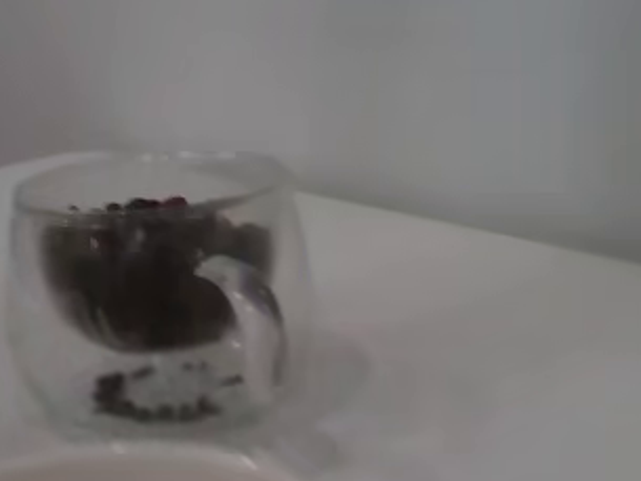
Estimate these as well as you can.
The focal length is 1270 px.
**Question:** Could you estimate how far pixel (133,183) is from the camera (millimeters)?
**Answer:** 503 millimeters.

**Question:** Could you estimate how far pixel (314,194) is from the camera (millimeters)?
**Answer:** 719 millimeters.

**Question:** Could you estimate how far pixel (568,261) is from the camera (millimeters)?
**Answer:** 582 millimeters.

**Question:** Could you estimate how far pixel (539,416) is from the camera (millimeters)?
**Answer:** 437 millimeters.

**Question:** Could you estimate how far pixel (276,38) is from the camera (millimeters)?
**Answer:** 695 millimeters.

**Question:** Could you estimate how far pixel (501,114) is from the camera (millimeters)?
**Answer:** 605 millimeters.

